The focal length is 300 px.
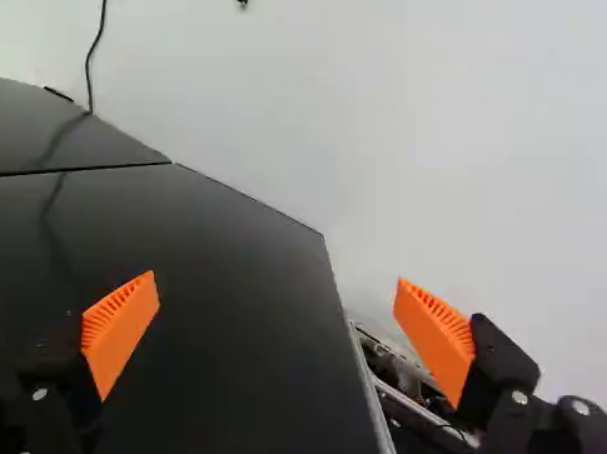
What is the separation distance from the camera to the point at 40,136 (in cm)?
45.7

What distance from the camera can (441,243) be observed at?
89.5 centimetres

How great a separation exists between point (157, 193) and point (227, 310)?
313 millimetres

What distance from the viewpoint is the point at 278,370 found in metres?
0.264

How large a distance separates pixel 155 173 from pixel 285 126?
1.209 ft

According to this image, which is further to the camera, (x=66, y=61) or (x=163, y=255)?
(x=66, y=61)

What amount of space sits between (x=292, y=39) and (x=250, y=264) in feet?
2.078

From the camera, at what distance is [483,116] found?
81.0 centimetres

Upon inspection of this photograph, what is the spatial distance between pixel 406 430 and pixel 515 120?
78.8 centimetres

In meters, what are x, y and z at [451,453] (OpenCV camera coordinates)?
(0.282, 0.435, 0.602)

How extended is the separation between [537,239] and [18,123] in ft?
4.053

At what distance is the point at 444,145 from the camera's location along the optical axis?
82.9 cm

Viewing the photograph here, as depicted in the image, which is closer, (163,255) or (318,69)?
(163,255)

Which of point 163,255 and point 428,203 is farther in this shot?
point 428,203

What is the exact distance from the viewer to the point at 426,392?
85.7cm

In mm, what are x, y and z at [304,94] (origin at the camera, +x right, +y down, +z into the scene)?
(3, -355, 794)

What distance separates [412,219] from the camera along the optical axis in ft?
2.881

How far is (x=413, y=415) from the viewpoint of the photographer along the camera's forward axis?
0.608 meters

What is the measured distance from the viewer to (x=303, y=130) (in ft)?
2.682

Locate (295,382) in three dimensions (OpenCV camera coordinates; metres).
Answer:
(-0.007, 0.135, 0.263)

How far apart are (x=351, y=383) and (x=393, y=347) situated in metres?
0.627

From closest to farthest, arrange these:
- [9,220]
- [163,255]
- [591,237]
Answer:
[9,220] → [163,255] → [591,237]

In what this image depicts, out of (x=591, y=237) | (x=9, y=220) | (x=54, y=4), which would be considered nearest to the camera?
(x=9, y=220)
